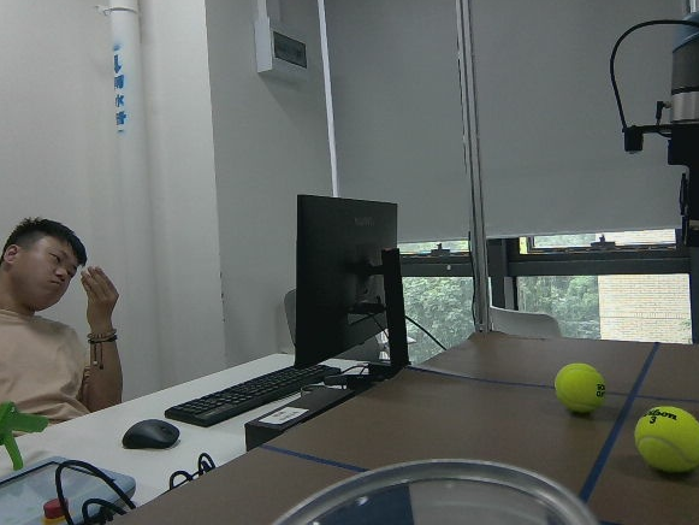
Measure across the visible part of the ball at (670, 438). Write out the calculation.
Physical span ≈ 6.6 cm
Opposite edges: (670, 406), (670, 471)
Span in the image = 471 − 406 = 65 px
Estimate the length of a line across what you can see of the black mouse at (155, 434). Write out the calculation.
Physical span ≈ 9.8 cm
Opposite edges: (125, 434), (178, 434)
Span in the image = 178 − 125 = 53 px
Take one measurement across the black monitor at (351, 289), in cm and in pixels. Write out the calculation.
Physical span ≈ 31.3 cm
Opposite edges: (351, 199), (351, 347)
Span in the image = 347 − 199 = 148 px
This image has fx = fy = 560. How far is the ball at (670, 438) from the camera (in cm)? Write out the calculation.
Depth = focal length × physical span ÷ span in the image = 560 × 6.6 ÷ 65 = 56.9 cm
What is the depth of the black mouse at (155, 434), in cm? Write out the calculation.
Depth = focal length × physical span ÷ span in the image = 560 × 9.8 ÷ 53 = 103.5 cm
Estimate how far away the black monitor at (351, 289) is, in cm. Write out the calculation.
Depth = focal length × physical span ÷ span in the image = 560 × 31.3 ÷ 148 = 118.4 cm
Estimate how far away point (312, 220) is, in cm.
102.4
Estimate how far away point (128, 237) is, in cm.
238.6
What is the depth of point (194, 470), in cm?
91.3
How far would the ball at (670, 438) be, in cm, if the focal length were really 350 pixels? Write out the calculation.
Depth = focal length × physical span ÷ span in the image = 350 × 6.6 ÷ 65 = 35.5 cm
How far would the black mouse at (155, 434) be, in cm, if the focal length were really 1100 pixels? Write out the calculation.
Depth = focal length × physical span ÷ span in the image = 1100 × 9.8 ÷ 53 = 203.4 cm
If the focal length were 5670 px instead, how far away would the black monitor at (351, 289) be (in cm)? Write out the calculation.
Depth = focal length × physical span ÷ span in the image = 5670 × 31.3 ÷ 148 = 1199.1 cm
